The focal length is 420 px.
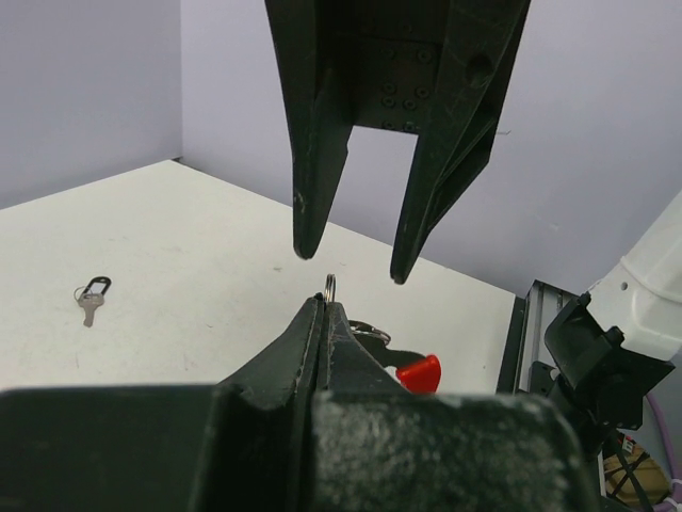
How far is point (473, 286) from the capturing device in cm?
64.5

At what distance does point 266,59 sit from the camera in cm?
71.7

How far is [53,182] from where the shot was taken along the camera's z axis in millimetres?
664

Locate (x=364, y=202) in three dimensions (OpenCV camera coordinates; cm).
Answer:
(4.6, -10.4, 74.8)

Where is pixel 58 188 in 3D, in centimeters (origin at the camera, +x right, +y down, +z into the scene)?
(-45.5, -11.7, 67.2)

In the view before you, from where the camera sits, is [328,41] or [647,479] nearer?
[328,41]

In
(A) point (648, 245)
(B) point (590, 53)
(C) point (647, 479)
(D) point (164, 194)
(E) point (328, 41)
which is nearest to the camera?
(E) point (328, 41)

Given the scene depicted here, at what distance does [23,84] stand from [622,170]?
32.58 inches

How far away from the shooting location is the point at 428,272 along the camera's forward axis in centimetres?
65.6

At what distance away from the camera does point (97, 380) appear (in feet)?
1.27

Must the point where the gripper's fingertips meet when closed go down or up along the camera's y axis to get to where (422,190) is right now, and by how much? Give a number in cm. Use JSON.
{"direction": "up", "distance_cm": 4.2}

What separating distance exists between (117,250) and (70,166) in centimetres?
23.1

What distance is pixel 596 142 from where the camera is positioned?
0.56 meters

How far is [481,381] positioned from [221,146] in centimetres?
65.1

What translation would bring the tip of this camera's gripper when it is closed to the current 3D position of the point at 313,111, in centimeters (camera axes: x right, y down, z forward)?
(-0.4, -7.2, 0.4)

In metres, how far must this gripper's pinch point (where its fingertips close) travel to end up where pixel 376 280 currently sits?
0.47

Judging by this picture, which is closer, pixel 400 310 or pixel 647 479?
pixel 647 479

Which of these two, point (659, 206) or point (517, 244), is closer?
point (659, 206)

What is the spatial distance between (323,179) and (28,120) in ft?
2.08

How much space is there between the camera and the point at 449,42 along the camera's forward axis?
0.13 metres

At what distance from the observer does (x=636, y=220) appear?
0.58 metres

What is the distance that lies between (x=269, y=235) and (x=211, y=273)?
0.447 feet

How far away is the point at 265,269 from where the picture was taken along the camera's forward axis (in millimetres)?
586

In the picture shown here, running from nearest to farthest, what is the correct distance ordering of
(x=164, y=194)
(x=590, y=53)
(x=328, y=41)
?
(x=328, y=41) → (x=590, y=53) → (x=164, y=194)

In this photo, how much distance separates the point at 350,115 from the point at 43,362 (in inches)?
15.15

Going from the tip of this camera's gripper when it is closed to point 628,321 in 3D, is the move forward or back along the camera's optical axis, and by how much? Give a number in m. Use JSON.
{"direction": "forward", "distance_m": 0.169}

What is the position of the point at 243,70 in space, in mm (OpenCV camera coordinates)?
(-171, -339, 746)
